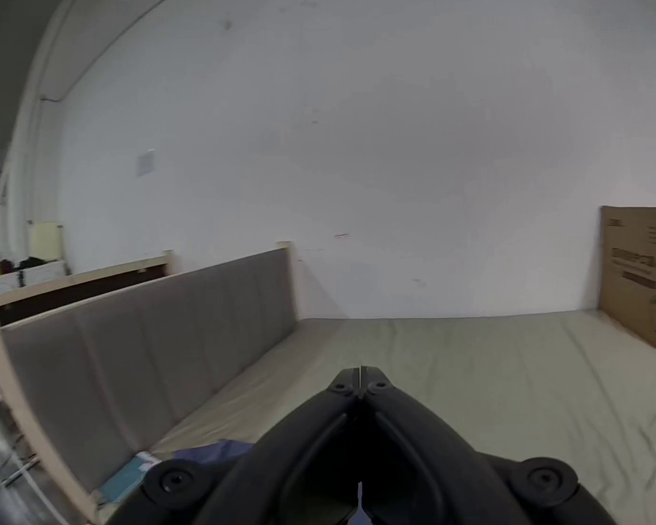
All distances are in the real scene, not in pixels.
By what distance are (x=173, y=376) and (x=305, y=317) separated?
803mm

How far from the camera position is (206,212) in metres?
1.421

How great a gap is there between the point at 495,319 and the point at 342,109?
114.9 centimetres

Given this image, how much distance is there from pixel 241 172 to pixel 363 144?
2.087 feet

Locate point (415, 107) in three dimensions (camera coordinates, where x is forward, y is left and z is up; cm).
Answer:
(100.0, -36.6, 67.3)

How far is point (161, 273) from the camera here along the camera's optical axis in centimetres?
146.4

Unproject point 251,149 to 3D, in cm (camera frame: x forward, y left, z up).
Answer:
(127.2, 39.8, 57.0)

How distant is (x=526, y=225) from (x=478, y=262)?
27.2 centimetres

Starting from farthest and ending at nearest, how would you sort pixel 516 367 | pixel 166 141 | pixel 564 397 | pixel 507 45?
pixel 166 141 → pixel 507 45 → pixel 516 367 → pixel 564 397

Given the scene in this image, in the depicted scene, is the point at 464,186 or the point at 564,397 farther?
the point at 464,186

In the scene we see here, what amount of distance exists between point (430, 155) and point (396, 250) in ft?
1.429

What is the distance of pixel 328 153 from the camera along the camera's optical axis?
1.156 metres

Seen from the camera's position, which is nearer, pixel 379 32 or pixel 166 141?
pixel 379 32

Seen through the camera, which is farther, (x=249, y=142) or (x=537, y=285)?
(x=249, y=142)

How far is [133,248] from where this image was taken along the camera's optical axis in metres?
1.713

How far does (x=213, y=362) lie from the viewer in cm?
70.7

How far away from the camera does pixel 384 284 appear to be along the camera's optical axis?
3.847 ft

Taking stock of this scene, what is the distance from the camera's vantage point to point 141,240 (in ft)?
5.464

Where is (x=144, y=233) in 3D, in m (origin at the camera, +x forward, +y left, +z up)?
(1.640, 1.309, 0.201)

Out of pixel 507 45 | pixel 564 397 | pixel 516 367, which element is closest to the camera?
pixel 564 397

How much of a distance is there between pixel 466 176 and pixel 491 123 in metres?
0.278

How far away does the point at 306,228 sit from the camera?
4.087 feet

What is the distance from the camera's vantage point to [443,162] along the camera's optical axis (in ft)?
3.300
